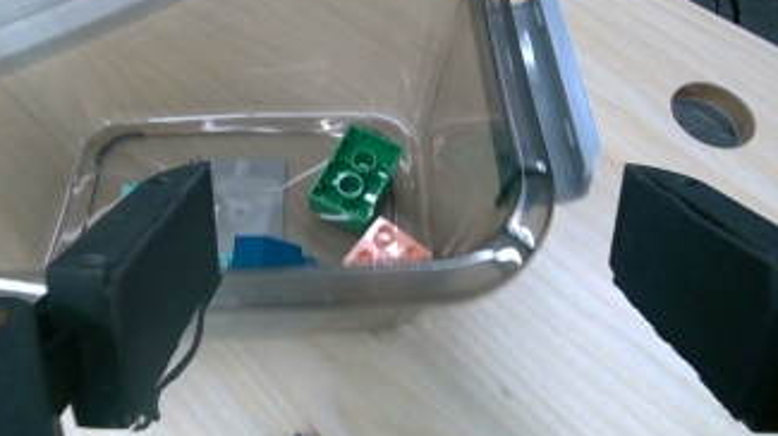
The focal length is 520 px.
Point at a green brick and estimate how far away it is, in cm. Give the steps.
Pixel: (360, 178)
Opposite edges: (332, 221), (377, 131)
Size in pixels = √((377 - 332)² + (221 - 131)²) = 101 px
Actual size ≈ 5.3 cm
Distance from the camera = focal length × actual size / size in pixels = 520 × 5.3 / 101 = 27.3 cm
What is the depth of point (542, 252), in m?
0.274
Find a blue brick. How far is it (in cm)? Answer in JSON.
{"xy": [269, 252], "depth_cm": 23.7}
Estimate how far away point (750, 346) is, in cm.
6.6
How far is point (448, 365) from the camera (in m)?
0.245
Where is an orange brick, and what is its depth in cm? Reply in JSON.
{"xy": [389, 247], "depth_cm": 24.6}
